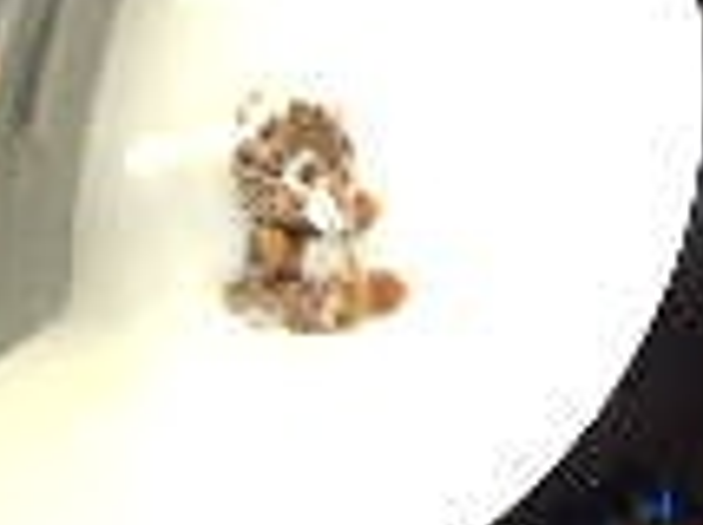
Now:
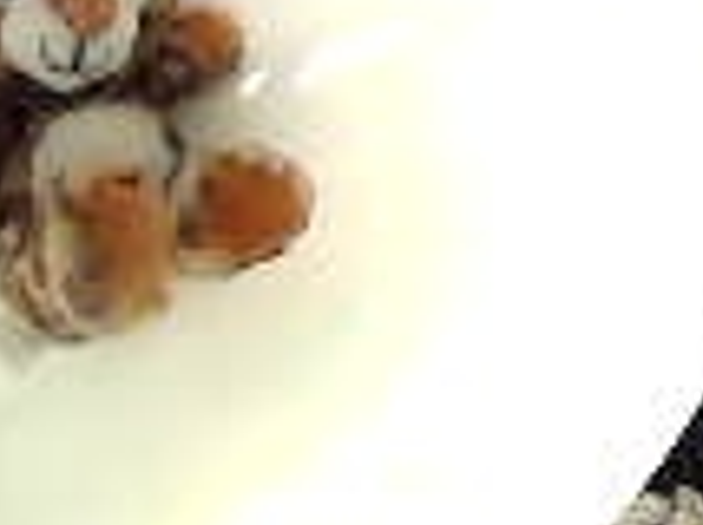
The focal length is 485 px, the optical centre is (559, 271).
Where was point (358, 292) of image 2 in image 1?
[404, 337]
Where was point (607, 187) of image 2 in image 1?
[535, 305]
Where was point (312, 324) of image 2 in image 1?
[379, 348]
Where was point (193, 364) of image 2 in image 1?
[317, 356]
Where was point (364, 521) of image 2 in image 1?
[376, 461]
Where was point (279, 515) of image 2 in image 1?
[334, 447]
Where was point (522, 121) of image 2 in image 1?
[497, 266]
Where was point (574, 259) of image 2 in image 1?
[512, 339]
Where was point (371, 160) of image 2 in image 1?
[423, 276]
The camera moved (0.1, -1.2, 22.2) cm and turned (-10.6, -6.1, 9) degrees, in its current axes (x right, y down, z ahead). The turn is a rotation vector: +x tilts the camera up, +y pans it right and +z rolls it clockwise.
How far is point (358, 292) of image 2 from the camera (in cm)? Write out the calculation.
Same point in image 1: (404, 337)
Lens distortion: too large to triangulate
Depth: about 19.3 cm
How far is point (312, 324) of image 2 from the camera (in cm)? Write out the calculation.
Same point in image 1: (379, 348)
Lens distortion: too large to triangulate
Depth: about 18.5 cm
